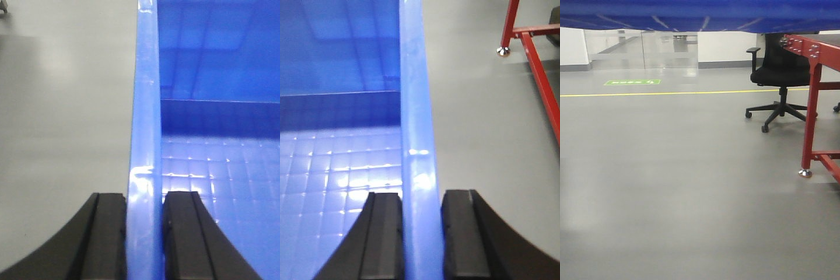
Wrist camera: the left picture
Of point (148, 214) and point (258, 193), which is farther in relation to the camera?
point (258, 193)

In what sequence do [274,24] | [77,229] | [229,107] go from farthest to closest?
[229,107] > [274,24] > [77,229]

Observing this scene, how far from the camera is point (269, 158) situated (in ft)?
1.05

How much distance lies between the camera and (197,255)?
3.11 inches

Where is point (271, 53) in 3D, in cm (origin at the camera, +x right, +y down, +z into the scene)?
(13.5, -9.0, 29.6)

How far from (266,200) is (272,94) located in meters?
0.13

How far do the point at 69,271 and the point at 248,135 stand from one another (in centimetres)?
30.4

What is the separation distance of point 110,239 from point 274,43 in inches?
10.83

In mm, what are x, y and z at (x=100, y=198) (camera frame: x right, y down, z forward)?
(-14, 21, 105)

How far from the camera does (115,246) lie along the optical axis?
8.4 centimetres

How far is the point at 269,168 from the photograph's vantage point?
1.025ft

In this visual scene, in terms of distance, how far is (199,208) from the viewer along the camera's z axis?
0.320ft

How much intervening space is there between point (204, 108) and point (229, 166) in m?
0.08

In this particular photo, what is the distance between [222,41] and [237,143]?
0.375 ft

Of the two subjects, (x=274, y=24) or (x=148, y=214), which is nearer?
(x=148, y=214)

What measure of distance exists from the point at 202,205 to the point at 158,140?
3.1 cm

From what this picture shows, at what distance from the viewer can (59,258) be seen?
0.239 feet

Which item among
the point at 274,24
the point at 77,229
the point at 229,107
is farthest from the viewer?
the point at 229,107

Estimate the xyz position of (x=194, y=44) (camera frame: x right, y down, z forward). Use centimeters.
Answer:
(5.5, -9.7, 28.7)

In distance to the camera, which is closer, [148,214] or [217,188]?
[148,214]

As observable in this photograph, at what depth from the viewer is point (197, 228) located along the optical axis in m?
0.09

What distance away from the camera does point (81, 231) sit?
0.08m

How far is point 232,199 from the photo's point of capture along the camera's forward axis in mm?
291
